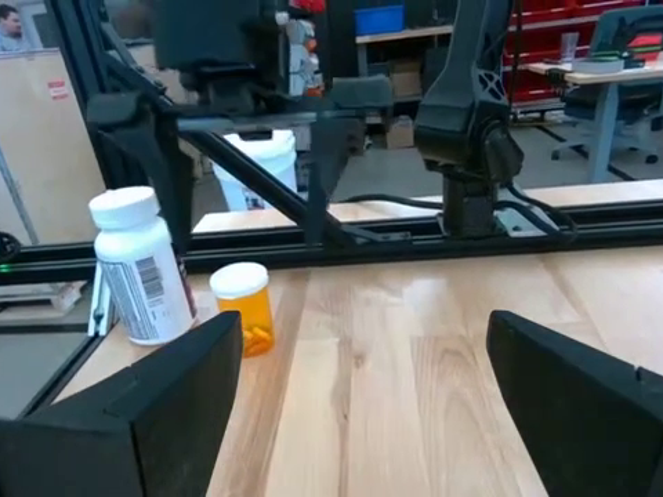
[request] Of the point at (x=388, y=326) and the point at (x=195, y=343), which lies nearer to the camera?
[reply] point at (x=195, y=343)
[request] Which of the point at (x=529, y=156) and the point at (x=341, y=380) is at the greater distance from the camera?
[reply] point at (x=529, y=156)
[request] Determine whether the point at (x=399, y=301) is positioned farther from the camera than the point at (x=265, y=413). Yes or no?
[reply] yes
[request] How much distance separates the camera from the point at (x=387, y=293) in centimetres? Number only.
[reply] 42.6
